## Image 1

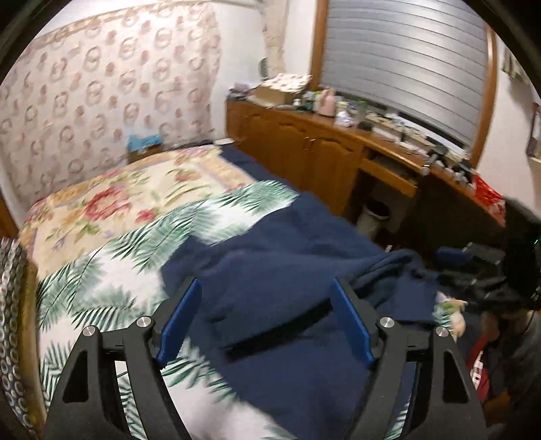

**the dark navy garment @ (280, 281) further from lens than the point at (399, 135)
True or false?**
false

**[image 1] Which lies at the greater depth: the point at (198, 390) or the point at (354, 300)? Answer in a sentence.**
The point at (198, 390) is more distant.

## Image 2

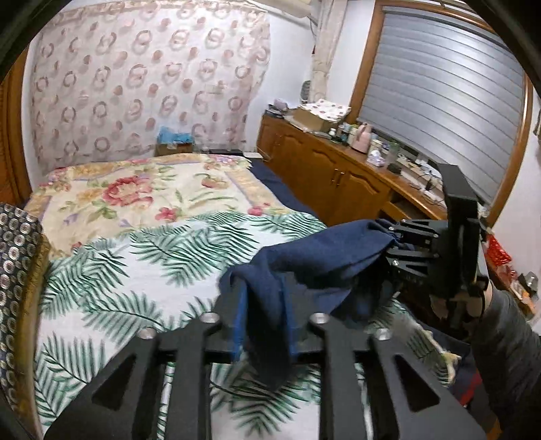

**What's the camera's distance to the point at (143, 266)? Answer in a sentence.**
Its depth is about 0.23 meters.

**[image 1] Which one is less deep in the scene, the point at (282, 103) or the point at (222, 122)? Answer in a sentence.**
It's the point at (282, 103).

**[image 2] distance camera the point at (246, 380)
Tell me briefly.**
About 0.16 meters.

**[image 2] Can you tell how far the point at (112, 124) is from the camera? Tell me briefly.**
1.20 meters.

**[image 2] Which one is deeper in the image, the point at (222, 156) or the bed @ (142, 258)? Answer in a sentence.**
The point at (222, 156) is farther.

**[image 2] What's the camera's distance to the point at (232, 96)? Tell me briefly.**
Estimated at 1.57 meters.

